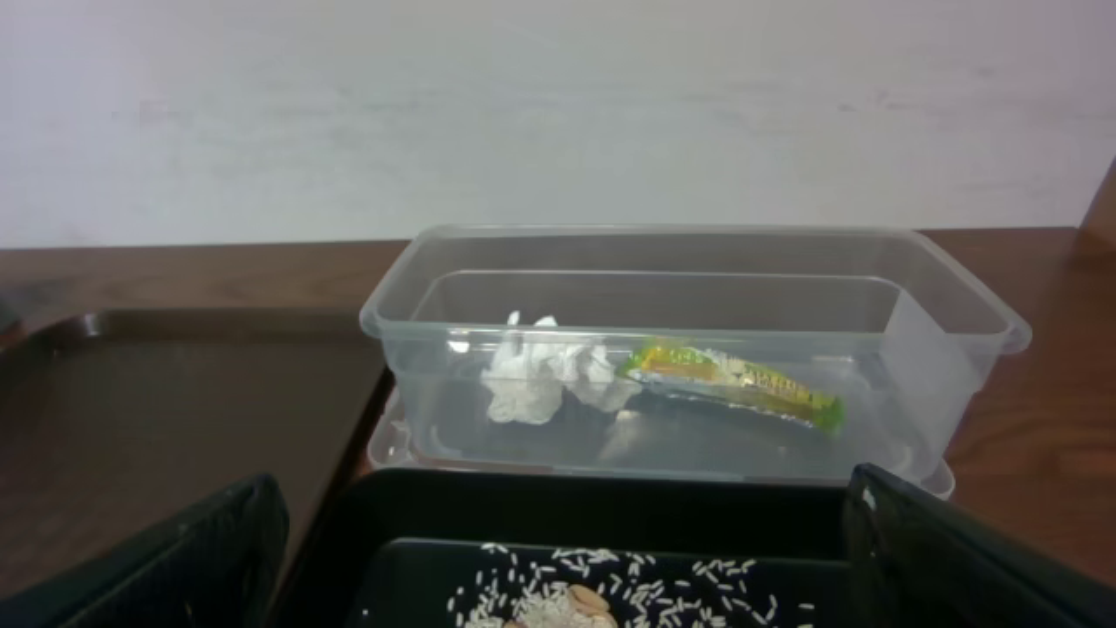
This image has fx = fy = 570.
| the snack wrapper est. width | 2.6 centimeters |
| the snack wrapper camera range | 28.2 centimeters |
